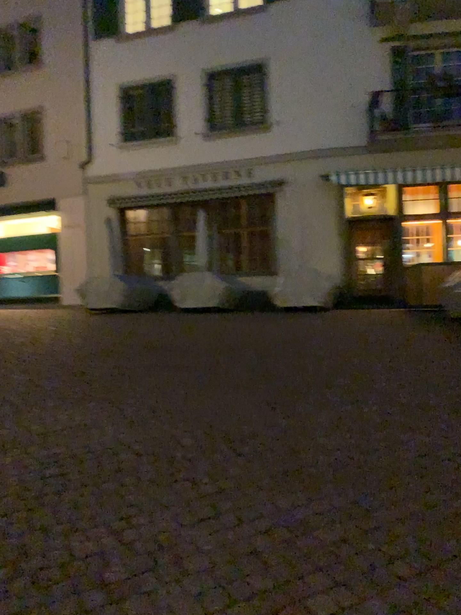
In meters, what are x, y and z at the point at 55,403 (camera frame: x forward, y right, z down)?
(4.38, -1.49, 0.88)

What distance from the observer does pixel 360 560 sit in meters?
2.04

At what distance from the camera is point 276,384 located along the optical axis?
15.5 ft

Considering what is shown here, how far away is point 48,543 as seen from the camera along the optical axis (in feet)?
7.33

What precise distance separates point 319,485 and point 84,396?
2594 mm

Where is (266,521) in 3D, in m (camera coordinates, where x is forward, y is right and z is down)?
(2.35, 0.17, 1.01)

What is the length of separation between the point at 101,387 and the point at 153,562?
2959 millimetres

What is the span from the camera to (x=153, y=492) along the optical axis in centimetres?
266

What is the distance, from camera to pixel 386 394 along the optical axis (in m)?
4.31

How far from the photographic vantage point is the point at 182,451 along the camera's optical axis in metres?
3.20

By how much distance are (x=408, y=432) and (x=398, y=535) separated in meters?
1.31

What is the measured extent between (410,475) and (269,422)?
1174 mm

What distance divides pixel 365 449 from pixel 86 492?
165cm

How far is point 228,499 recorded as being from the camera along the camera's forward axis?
256cm

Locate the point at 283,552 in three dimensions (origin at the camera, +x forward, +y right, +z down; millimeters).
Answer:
(2104, 222, 1036)

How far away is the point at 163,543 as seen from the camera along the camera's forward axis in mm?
2199

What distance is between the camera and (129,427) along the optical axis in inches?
145
